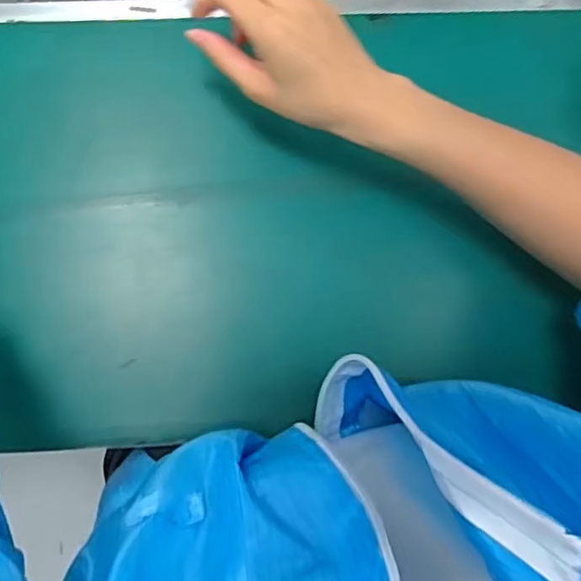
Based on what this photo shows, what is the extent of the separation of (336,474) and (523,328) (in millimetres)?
216

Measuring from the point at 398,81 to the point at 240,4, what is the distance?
0.104m

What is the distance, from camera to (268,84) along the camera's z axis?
33.5 cm

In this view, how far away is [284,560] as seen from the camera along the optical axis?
250 millimetres

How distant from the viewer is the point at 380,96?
33.7 centimetres

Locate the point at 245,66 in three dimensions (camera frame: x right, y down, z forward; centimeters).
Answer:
(-2.8, -13.6, 33.7)

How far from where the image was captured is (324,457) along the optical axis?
0.294 metres

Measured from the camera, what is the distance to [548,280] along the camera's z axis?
1.361 ft

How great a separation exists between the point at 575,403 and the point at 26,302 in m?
0.378

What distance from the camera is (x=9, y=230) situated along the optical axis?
398mm

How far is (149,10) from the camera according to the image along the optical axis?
40.9cm

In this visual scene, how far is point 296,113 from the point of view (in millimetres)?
342

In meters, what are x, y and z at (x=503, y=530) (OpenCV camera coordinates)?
(0.065, 0.072, 0.214)

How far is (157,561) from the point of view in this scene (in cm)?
24.9

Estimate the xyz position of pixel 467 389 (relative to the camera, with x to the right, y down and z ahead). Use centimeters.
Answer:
(9.5, 5.0, 36.1)
